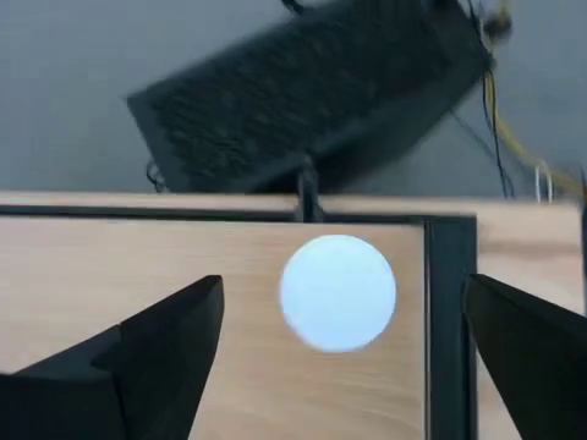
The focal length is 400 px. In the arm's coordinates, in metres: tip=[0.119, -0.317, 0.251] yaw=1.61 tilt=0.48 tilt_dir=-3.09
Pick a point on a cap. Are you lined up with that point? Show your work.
Cap: pixel (338, 293)
Going straight down, the gripper lands at: (334, 283)
Error right in the picture ≈ 0.002 m
Error up in the picture ≈ -0.004 m
Picture right, in the arm's axes = (cos(yaw), sin(yaw)) = (cos(1.61), sin(1.61)) = (-0.039, 0.999)
Picture up, in the arm's axes = (-sin(yaw), cos(yaw)) = (-0.999, -0.039)
Move = error right * picture right + error up * picture up = 0.002 * (-0.039, 0.999) + (-0.004) * (-0.999, -0.039) = (0.004, 0.002) m
Goal = tip + move = (0.119, -0.317) + (0.004, 0.002) = (0.123, -0.315) m
Distance to move = sqrt(0.004^2 + 0.002^2) = 0.004 m
Lined up (within 0.02 m)? 0.004 < 0.02, so yes
